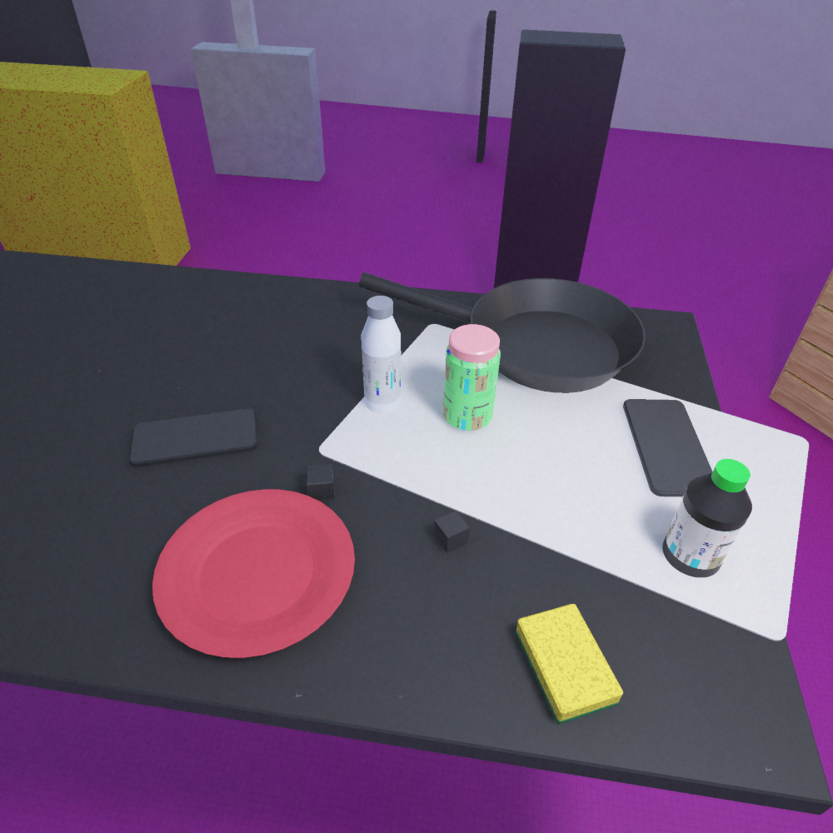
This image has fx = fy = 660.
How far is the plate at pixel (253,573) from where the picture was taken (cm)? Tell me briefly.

66 cm.

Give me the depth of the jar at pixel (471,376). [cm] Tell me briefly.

75 cm or so.

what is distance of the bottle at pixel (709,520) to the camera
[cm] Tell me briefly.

I'd say 61 cm.

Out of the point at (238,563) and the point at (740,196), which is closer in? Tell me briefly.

the point at (238,563)

